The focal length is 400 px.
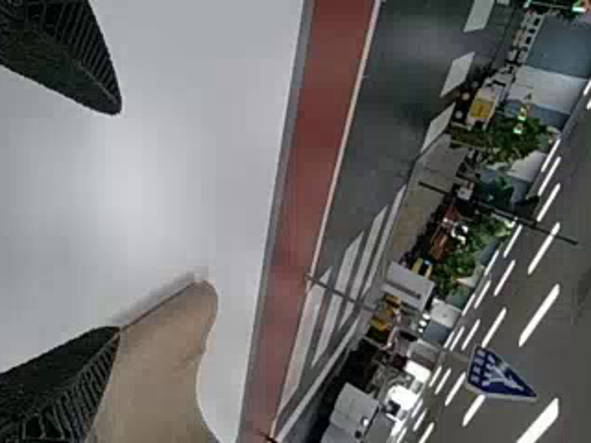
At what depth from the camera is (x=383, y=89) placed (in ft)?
11.813

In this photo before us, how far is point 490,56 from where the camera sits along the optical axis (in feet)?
31.417

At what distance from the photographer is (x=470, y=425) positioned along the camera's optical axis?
7.382 m

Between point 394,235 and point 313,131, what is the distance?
537.0 cm

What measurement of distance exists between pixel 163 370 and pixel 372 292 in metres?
7.667

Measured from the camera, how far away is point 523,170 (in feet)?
44.722

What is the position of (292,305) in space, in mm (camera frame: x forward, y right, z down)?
(3847, -30, 807)

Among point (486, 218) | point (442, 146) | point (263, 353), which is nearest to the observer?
point (263, 353)

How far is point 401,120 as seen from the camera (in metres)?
4.705

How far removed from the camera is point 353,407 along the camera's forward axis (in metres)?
8.214

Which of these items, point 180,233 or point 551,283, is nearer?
point 180,233

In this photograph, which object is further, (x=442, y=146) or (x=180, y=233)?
(x=442, y=146)

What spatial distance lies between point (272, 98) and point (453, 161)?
964.2 centimetres

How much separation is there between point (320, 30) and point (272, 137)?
188.4 centimetres

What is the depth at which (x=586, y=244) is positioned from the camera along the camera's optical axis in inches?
233.96

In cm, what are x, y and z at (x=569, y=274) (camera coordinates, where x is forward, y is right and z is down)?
(605.4, 408.9, 78.7)

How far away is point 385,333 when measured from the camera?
30.529 feet

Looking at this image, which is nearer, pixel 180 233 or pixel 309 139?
pixel 180 233

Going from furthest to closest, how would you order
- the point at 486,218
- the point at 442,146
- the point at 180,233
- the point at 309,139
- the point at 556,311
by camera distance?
the point at 486,218 → the point at 442,146 → the point at 556,311 → the point at 309,139 → the point at 180,233

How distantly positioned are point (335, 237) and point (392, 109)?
145.1 cm

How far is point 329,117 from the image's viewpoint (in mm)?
2776

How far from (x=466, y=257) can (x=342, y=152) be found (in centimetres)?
937.7

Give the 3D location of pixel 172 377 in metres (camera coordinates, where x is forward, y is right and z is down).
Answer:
(0.492, -0.153, 0.194)
